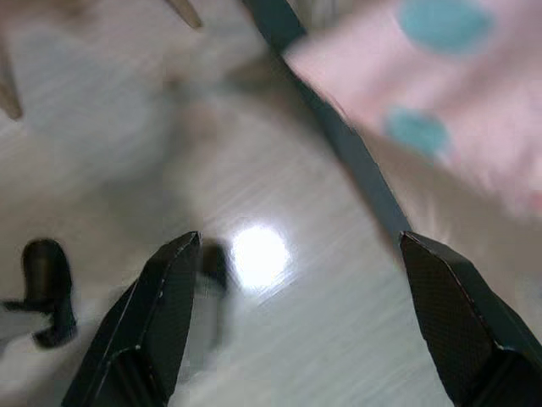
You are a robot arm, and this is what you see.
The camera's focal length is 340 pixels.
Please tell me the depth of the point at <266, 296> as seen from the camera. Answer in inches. 25.2 in from the camera.
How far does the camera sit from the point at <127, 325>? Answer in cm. The camera is 7.0 cm from the point at <127, 325>.
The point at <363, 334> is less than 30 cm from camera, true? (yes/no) no
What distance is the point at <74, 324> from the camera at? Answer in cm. About 57.7 cm from the camera.
